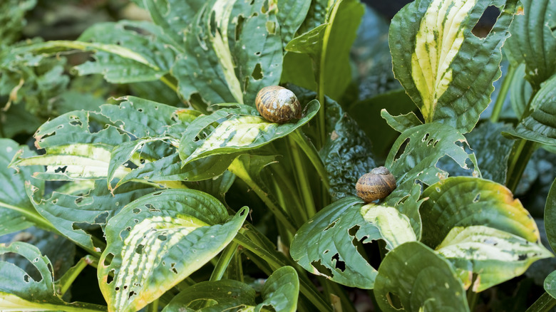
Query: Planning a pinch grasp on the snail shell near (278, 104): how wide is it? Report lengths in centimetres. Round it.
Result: 3cm
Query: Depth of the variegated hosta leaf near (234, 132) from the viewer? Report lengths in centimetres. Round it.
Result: 45cm
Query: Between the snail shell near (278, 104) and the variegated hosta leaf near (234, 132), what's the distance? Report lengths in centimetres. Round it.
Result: 4cm
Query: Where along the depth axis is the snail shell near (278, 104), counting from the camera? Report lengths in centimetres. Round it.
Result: 47cm
